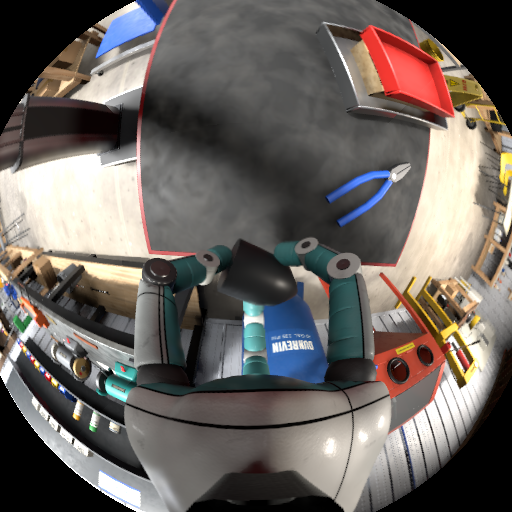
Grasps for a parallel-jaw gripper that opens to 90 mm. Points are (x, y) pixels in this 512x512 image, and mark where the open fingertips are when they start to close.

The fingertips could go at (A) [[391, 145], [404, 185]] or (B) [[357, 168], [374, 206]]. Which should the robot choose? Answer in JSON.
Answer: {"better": "B", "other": "off_balance"}

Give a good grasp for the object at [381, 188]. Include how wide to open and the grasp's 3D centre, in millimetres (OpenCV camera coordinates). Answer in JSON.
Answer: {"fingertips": [[363, 162], [376, 209]], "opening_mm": 80, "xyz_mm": [173, -103, 200]}

